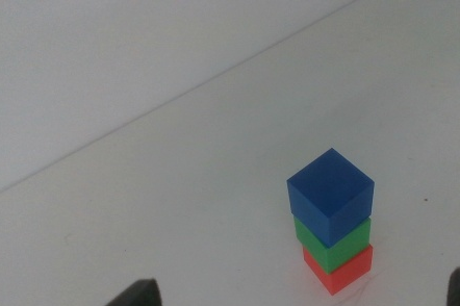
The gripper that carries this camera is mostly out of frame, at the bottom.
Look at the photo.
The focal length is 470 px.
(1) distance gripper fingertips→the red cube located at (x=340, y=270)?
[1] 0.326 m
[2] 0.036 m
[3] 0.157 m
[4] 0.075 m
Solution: [1] 0.326 m
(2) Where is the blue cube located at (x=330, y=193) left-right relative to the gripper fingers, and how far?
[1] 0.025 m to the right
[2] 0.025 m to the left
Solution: [1] 0.025 m to the right
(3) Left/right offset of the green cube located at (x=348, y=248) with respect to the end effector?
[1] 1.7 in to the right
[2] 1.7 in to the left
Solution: [1] 1.7 in to the right
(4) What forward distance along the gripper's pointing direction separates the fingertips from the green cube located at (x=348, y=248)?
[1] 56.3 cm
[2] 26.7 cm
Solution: [2] 26.7 cm
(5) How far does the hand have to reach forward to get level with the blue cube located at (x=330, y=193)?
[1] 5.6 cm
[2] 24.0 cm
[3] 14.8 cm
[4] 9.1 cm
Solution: [2] 24.0 cm
